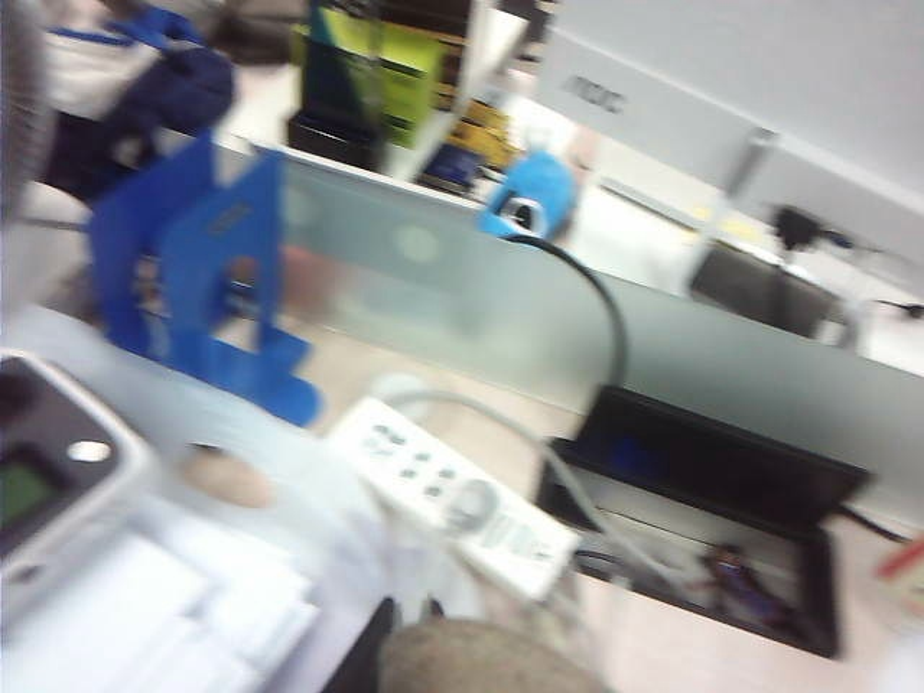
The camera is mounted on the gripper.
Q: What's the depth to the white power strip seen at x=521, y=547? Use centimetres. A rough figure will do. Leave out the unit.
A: 47
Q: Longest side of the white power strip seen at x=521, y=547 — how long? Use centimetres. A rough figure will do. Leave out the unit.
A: 20
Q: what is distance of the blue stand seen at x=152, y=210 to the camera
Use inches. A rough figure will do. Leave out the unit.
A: 17
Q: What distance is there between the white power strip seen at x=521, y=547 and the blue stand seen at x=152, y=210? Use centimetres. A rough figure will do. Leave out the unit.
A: 34
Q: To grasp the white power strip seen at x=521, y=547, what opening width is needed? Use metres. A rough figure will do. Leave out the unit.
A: 0.06
